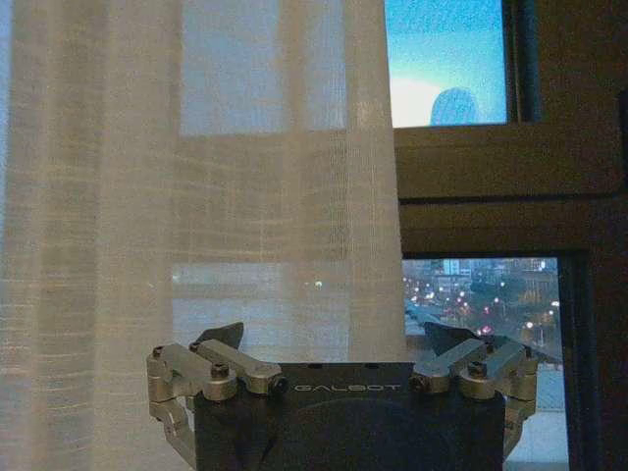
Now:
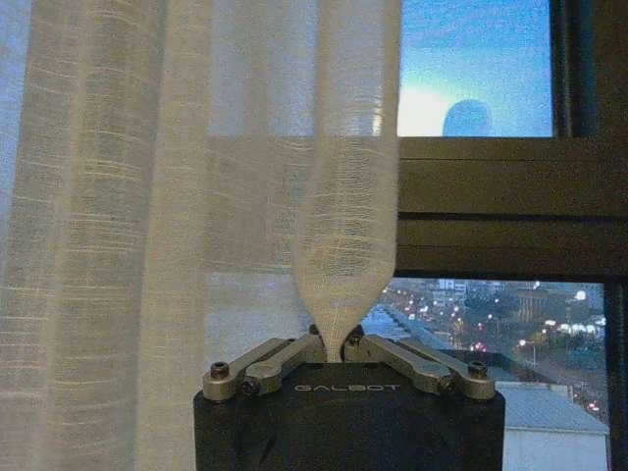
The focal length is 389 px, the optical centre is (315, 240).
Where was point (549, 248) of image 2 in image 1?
[510, 226]
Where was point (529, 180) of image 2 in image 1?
[489, 161]
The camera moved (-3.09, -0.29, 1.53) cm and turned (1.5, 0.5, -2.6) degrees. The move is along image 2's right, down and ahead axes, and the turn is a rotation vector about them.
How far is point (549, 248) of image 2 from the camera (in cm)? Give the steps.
Same point in image 1: (510, 226)
Lens distortion: small
Without the rotation = (510, 226) rotated by (-1.5, -0.5, 2.6) degrees = (506, 245)
Disparity in x = 506 - 549 = -43 px
Pixels from centre = 506 - 315 = 191 px
Depth = (focal length × move right - pixels from centre × move ahead) / disparity = (389 × (-3.09) - 191 × 1.53) / (-43) = (-1202.01 - 292.23) / (-43) = -1494.24 / (-43) = 34.7 cm
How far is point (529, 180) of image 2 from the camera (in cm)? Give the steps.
Same point in image 1: (489, 161)
Lens distortion: small
Without the rotation = (489, 161) rotated by (-1.5, -0.5, 2.6) degrees = (487, 180)
Disparity in x = 487 - 529 = -42 px
Pixels from centre = 487 - 315 = 172 px
Depth = (focal length × move right - pixels from centre × move ahead) / disparity = (389 × (-3.09) - 172 × 1.53) / (-42) = (-1202.01 - 263.16) / (-42) = -1465.17 / (-42) = 34.9 cm
